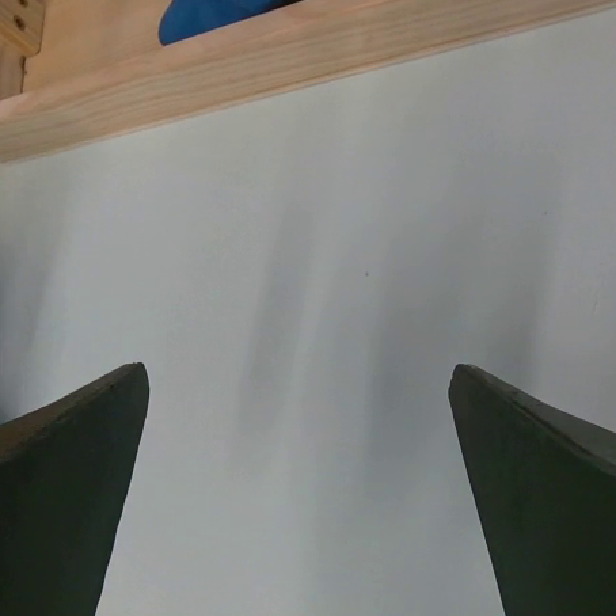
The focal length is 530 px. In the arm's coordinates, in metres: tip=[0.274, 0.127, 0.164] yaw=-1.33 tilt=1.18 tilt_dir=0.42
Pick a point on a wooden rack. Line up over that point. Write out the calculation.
Wooden rack: at (83, 52)
Going straight down, the gripper lands at: (410, 407)
Error right in the picture: about -0.246 m
Error up in the picture: about 0.291 m
Picture right, in the arm's axes = (cos(yaw), sin(yaw)) = (cos(-1.33), sin(-1.33)) = (0.238, -0.971)
Picture up, in the arm's axes = (-sin(yaw), cos(yaw)) = (0.971, 0.238)
Move = error right * picture right + error up * picture up = -0.246 * (0.238, -0.971) + 0.291 * (0.971, 0.238) = (0.224, 0.308) m
Goal = tip + move = (0.274, 0.127) + (0.224, 0.308) = (0.498, 0.435) m
Distance to move = sqrt(0.224^2 + 0.308^2) = 0.381 m
Lined up already (within 0.02 m)? 0.381 >= 0.02, so no
